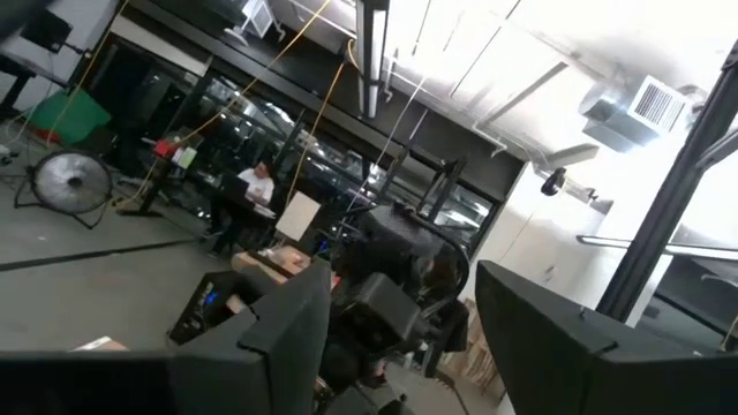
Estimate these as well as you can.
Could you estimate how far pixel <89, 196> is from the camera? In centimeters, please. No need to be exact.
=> 312 centimeters
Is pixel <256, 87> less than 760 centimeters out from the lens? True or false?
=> True
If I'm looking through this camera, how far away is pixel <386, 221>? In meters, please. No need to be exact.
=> 0.32 meters
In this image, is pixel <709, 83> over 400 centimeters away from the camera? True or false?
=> False
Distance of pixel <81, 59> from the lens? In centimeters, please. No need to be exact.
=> 357 centimeters
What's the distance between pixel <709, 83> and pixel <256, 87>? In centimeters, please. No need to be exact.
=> 465 centimeters
